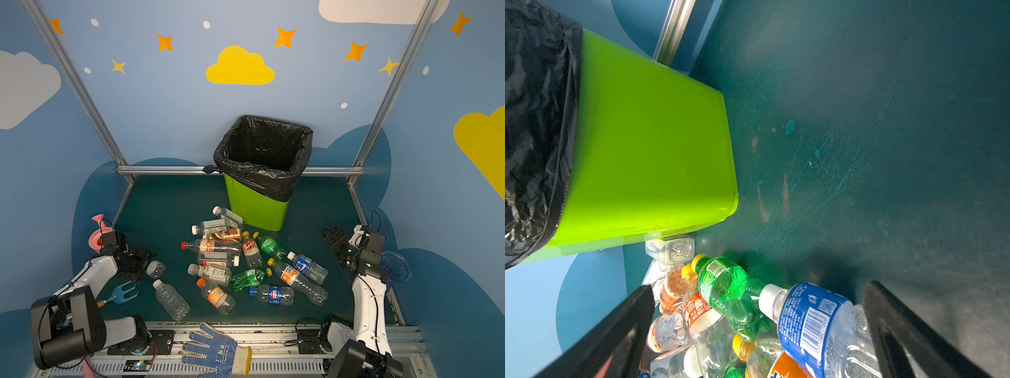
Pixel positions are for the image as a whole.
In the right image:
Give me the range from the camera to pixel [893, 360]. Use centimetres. around 8.3 cm
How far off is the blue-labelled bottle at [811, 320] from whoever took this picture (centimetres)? around 19.0 cm
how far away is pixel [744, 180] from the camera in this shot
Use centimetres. around 34.4 cm
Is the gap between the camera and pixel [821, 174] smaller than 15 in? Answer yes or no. yes
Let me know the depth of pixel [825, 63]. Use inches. around 9.5 in
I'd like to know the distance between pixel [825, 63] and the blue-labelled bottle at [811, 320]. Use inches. around 9.9 in
